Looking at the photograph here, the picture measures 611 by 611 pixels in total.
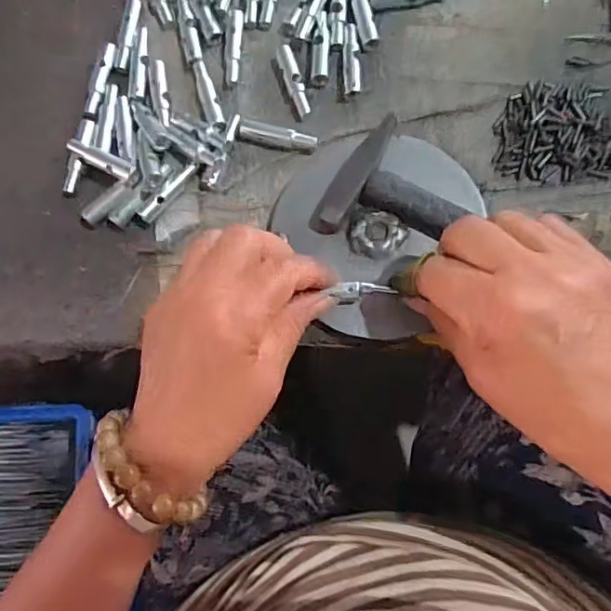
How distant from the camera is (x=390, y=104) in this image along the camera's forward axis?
0.358 m

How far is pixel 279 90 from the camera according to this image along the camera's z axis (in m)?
0.371

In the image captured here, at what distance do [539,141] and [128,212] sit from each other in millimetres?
260

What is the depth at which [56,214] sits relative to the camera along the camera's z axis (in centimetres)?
37.4

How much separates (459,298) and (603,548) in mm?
303

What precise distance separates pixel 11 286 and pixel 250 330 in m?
0.193

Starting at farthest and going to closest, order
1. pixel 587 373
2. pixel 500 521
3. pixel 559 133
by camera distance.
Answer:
pixel 500 521
pixel 559 133
pixel 587 373

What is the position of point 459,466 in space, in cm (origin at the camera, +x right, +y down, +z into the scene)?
(13.4, 13.9, 48.1)

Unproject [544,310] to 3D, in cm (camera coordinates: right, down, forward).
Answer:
(10.2, 0.2, 23.8)

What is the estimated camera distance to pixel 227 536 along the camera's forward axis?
0.469 metres

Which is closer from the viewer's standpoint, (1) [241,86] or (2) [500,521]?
(1) [241,86]

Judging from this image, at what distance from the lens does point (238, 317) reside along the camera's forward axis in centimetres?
27.1

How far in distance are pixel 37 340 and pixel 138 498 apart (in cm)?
14.5

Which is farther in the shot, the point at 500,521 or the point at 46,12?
the point at 500,521

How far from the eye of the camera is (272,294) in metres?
0.280

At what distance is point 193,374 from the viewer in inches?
10.80

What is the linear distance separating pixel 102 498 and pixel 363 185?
224mm

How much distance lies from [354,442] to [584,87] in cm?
36.3

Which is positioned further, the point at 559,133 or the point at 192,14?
the point at 192,14

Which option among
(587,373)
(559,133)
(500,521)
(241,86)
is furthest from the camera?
(500,521)

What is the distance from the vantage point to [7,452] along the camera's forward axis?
65.5 centimetres

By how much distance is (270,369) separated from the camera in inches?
11.53

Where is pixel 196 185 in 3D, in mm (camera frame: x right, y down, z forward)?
(-71, -78, 364)
